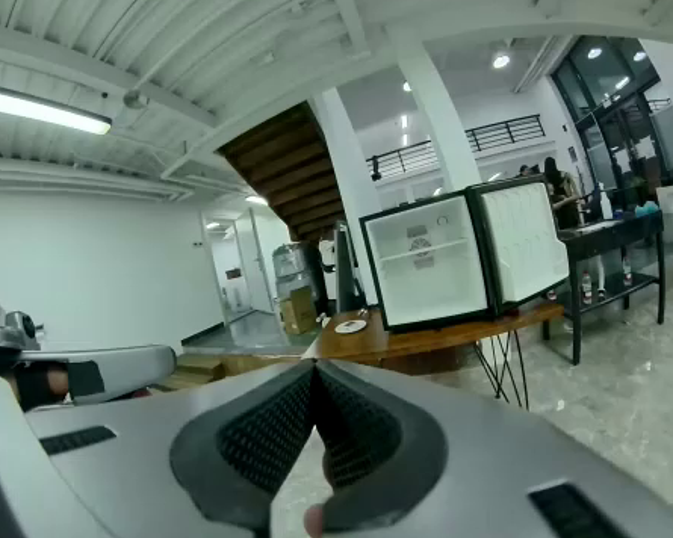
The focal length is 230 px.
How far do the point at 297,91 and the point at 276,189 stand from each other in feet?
6.695

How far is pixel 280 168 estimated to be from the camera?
145.33 inches

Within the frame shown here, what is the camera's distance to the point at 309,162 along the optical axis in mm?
3785

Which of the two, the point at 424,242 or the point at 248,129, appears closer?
the point at 424,242

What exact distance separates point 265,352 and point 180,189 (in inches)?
131.26

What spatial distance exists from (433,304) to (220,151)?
12.224ft

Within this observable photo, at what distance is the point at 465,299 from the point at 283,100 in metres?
2.929

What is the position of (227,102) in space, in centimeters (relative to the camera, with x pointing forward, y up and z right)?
(238.7, 224.4, -143.6)

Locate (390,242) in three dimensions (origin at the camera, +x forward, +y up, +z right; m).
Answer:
(1.161, 0.133, 0.281)

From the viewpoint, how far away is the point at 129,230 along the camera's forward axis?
3.095 metres

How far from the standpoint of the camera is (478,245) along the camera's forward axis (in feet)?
3.219

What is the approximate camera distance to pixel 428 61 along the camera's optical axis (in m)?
1.753

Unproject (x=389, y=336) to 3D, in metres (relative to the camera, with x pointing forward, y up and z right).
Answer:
(1.180, -0.352, 0.277)

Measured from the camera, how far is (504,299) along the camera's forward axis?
0.922 metres

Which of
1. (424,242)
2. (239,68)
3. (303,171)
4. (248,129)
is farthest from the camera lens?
(303,171)

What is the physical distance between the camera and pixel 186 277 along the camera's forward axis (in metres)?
4.159

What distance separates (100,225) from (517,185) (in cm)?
509.2

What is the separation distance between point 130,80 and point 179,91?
643 mm

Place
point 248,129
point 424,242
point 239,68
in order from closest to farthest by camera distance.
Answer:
point 424,242 → point 239,68 → point 248,129

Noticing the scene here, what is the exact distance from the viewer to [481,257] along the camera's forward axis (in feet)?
3.235

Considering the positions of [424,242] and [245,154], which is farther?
[245,154]

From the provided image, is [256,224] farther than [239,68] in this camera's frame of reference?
Yes

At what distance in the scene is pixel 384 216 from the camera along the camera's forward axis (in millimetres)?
1118
